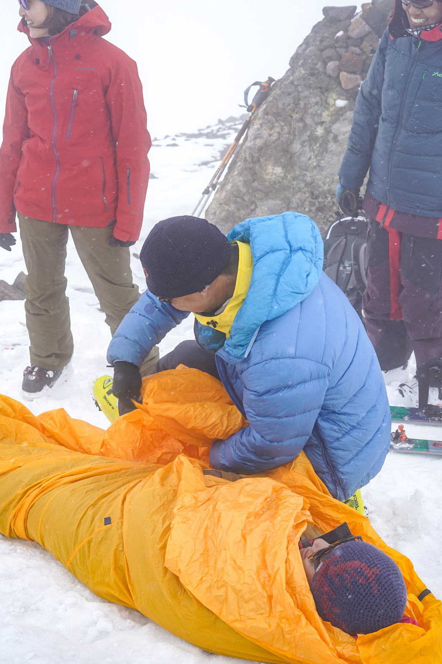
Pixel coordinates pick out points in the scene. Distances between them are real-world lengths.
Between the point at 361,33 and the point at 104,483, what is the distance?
5082mm

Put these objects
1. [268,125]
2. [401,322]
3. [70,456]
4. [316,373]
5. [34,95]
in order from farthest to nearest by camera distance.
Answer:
[268,125], [401,322], [34,95], [70,456], [316,373]

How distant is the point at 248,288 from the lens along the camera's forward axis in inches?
66.5

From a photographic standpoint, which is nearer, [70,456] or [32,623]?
[32,623]

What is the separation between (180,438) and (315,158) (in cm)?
380

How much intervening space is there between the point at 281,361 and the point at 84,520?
831mm

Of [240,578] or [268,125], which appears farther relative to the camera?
[268,125]

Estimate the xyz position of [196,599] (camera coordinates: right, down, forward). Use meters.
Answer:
(-0.07, 0.76, 1.47)

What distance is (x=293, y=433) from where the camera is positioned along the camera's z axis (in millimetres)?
1732

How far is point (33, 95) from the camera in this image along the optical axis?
273cm

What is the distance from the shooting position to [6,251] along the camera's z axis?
5.89 meters

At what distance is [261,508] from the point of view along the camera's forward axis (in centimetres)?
156

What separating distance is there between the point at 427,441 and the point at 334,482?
1.22 m

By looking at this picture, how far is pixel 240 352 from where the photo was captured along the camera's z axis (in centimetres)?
171

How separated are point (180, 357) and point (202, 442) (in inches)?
15.2

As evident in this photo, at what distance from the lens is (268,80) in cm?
553

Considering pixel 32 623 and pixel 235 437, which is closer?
pixel 32 623

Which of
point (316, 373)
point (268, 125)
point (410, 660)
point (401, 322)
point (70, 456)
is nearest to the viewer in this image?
point (410, 660)

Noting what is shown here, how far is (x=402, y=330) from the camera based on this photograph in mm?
3568

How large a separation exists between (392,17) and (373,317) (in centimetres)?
177

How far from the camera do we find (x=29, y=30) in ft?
8.57

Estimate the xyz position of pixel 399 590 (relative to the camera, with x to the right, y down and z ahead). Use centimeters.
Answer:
(47, 68, 137)

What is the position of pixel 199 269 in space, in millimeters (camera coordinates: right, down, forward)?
(-68, -195, 1593)
